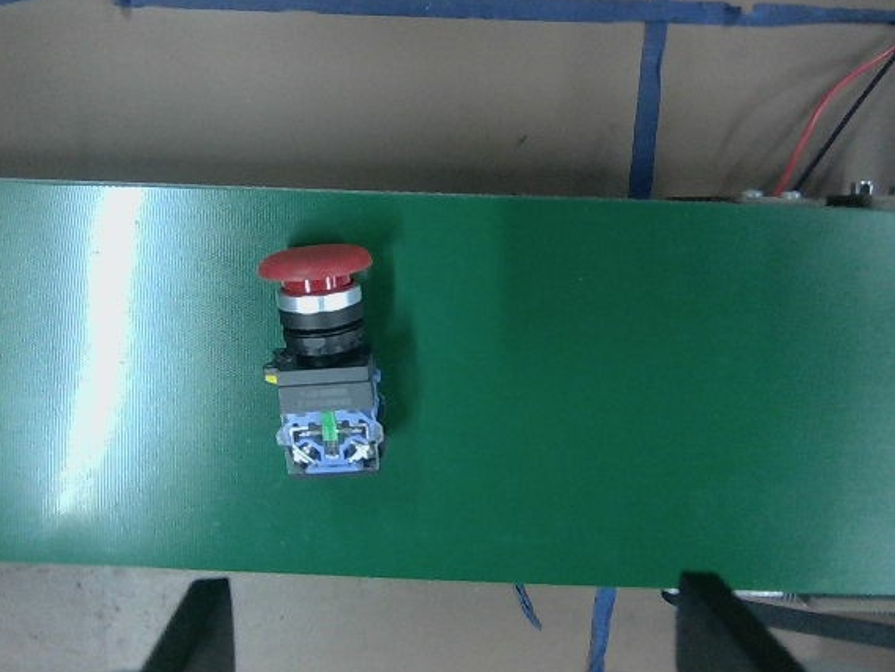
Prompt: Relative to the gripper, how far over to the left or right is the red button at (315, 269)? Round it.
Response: My estimate is 4 cm left.

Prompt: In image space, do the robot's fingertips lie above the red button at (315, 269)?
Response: No.

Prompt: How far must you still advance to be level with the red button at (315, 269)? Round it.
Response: It's 9 cm.

